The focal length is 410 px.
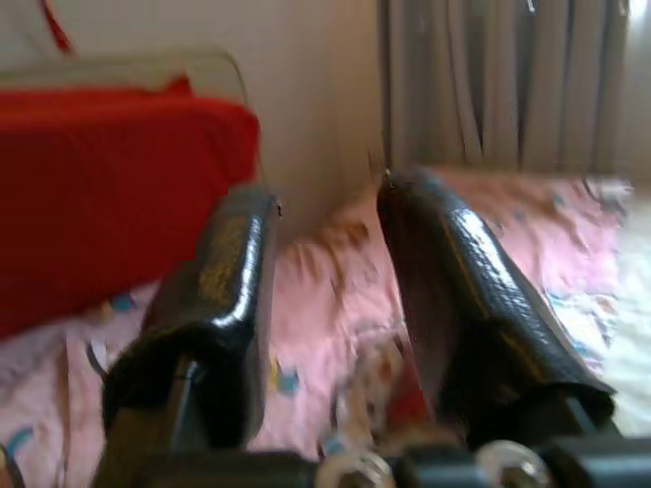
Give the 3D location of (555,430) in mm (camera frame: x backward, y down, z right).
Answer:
(-63, 29, 36)

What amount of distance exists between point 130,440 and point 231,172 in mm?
831

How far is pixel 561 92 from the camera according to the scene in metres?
1.19

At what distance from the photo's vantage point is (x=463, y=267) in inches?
2.47

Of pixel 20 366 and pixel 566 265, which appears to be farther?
pixel 566 265

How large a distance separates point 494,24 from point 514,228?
0.64 meters

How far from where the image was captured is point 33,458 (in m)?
0.50

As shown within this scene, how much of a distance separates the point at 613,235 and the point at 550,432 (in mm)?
1053

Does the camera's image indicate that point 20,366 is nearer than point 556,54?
Yes

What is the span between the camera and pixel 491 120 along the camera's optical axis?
132.5cm

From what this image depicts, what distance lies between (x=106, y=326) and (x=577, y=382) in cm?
79.3

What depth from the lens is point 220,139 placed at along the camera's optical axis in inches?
31.93

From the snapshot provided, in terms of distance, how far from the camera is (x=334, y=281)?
2.813 ft

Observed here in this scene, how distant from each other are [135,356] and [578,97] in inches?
56.12

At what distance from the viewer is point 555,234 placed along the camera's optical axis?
0.94 meters

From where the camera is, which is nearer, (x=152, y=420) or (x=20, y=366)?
(x=152, y=420)

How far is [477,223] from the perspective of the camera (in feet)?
0.23

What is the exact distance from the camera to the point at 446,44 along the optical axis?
128.3cm

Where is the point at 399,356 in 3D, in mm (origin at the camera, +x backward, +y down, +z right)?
(-526, 147, 95)

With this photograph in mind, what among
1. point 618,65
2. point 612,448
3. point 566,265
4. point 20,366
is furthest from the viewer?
point 618,65

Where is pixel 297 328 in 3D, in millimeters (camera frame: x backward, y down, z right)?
(-734, 155, -50)

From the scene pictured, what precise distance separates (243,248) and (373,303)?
2.387ft

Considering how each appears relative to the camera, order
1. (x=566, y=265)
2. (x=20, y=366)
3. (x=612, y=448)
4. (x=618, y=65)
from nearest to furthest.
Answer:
(x=612, y=448) → (x=20, y=366) → (x=566, y=265) → (x=618, y=65)
